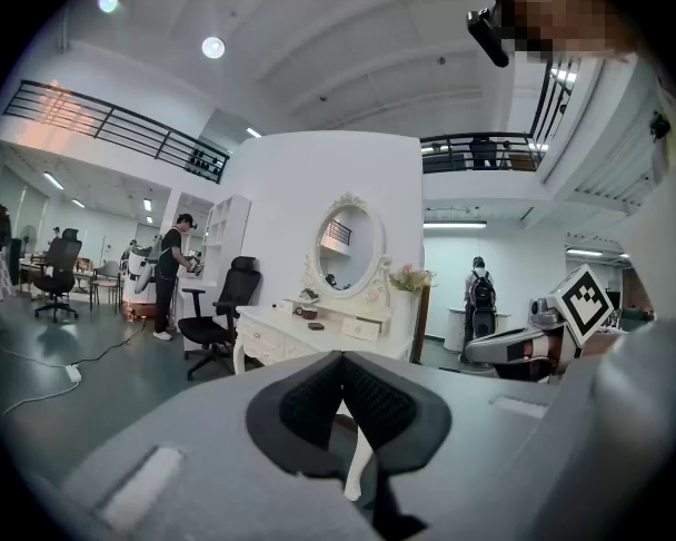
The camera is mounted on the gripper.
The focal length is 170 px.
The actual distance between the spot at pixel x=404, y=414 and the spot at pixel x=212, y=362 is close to 2074 mm.
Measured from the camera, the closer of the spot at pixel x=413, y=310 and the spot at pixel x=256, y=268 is the spot at pixel x=413, y=310.
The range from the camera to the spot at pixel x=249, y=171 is 2088 mm.
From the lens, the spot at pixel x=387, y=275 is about 929 mm away.
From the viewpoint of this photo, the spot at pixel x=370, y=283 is 962 mm away.
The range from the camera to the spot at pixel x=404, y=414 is 56 mm.
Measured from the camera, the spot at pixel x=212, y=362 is 1379 mm away.
